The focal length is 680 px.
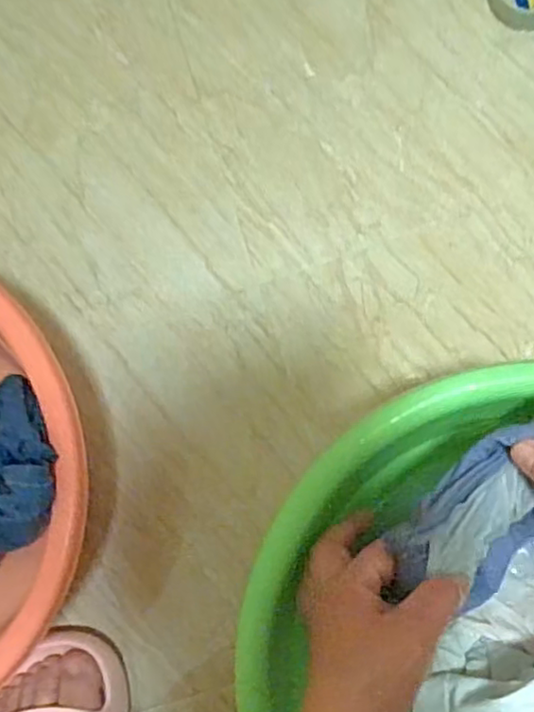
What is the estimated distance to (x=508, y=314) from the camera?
53.6cm

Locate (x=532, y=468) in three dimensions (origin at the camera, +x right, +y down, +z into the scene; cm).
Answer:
(14.2, 5.9, 34.5)

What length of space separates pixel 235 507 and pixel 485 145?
0.347 meters

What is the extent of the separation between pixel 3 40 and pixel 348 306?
1.169ft

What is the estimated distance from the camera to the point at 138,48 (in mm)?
630

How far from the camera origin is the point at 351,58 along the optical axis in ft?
1.975

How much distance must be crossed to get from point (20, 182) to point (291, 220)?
22.2 cm

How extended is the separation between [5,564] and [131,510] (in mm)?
100

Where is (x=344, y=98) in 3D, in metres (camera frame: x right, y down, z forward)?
(0.066, -0.196, 0.597)

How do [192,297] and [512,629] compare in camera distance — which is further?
[192,297]

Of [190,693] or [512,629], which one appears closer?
[512,629]

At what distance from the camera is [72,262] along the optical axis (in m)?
0.600

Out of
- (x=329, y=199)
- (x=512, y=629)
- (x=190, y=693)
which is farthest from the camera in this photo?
(x=329, y=199)

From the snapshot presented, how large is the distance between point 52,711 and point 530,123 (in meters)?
0.579

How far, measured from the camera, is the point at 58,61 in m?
0.641

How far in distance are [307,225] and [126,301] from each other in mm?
158

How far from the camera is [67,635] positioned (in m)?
0.515

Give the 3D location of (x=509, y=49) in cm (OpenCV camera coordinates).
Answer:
(19.5, -23.3, 58.2)

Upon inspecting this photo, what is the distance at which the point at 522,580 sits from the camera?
0.457 metres

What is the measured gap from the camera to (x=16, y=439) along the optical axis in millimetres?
461

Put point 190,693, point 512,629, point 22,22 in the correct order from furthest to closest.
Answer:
point 22,22 > point 190,693 > point 512,629

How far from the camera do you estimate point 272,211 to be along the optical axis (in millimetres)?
586

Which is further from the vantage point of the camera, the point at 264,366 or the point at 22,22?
the point at 22,22
